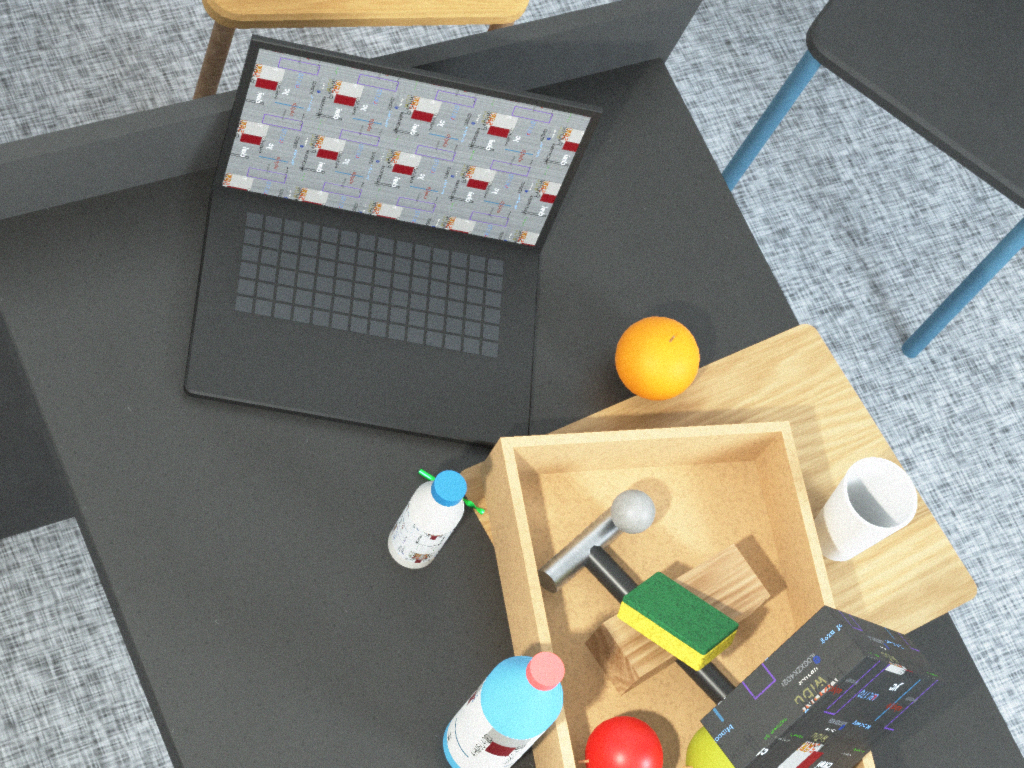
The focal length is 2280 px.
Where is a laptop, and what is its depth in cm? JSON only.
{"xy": [379, 244], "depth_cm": 228.1}
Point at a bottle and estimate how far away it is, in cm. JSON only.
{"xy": [506, 713], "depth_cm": 194.1}
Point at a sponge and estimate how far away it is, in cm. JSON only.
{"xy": [677, 620], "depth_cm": 209.7}
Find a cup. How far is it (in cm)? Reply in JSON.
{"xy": [873, 506], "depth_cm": 227.0}
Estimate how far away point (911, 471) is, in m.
3.43
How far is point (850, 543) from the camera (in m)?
2.23
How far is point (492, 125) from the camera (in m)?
2.19
